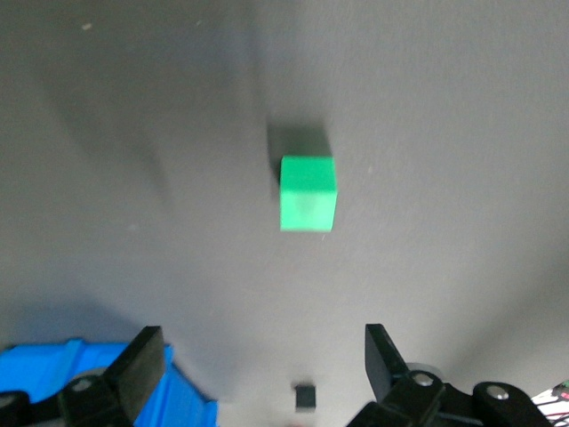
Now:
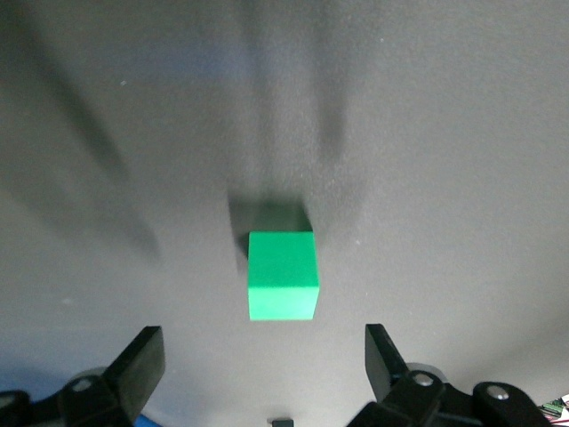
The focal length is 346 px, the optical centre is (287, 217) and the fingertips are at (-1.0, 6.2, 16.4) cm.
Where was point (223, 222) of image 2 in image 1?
[261, 148]
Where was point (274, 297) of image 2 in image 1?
[301, 200]
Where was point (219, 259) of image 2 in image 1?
[256, 184]
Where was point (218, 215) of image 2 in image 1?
[258, 140]
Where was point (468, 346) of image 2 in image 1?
[475, 296]
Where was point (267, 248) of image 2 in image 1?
[296, 167]
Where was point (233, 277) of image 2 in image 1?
[267, 201]
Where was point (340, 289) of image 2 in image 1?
[355, 223]
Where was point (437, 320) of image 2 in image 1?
[445, 261]
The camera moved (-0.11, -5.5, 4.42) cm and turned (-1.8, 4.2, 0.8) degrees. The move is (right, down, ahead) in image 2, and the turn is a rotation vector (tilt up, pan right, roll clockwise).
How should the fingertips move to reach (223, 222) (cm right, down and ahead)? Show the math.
In image 1: (261, 148)
Lens distortion: small
Corrected for the turn = (261, 148) rotated by (1.8, -4.2, -0.8) degrees = (234, 137)
Shift in y = 137 - 222 = -85 px
Pixels from centre = 137 - 217 = -80 px
Depth = (focal length × move down - pixels from centre × move ahead) / shift = (346 × (-5.5) - (-80) × 4.42) / (-85) = (-1903 - (-353.6)) / (-85) = -1549.4 / (-85) = 18.2 cm
Right of the camera = (x - centre x) × depth / focal length = (223 - 287) × 18.2 / 346 = -3.4 cm
Down from the camera = (y - centre y) × depth / focal length = (222 - 217) × 18.2 / 346 = 0.3 cm
From the fingertips = (right, down, depth) - fingertips = (-3.4, 0.3, 18.2) - (-1.0, 6.2, 16.4) = (-2.4, -5.9, 1.8) cm
Is that point where the fingertips would close? no
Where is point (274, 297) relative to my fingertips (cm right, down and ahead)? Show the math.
In image 1: (301, 200)
Lens distortion: small
Corrected for the turn = (301, 200) rotated by (1.8, -4.2, -0.8) degrees = (275, 189)
Shift in y = 189 - 297 = -108 px
Pixels from centre = 189 - 217 = -28 px
Depth = (focal length × move down - pixels from centre × move ahead) / shift = (346 × (-5.5) - (-28) × 4.42) / (-108) = (-1903 - (-123.76)) / (-108) = -1779.24 / (-108) = 16.5 cm
Right of the camera = (x - centre x) × depth / focal length = (274 - 287) × 16.5 / 346 = -0.6 cm
Down from the camera = (y - centre y) × depth / focal length = (297 - 217) × 16.5 / 346 = 3.8 cm
From the fingertips = (right, down, depth) - fingertips = (-0.6, 3.8, 16.5) - (-1.0, 6.2, 16.4) = (0.4, -2.4, 0.1) cm
Is that point where the fingertips would close? no
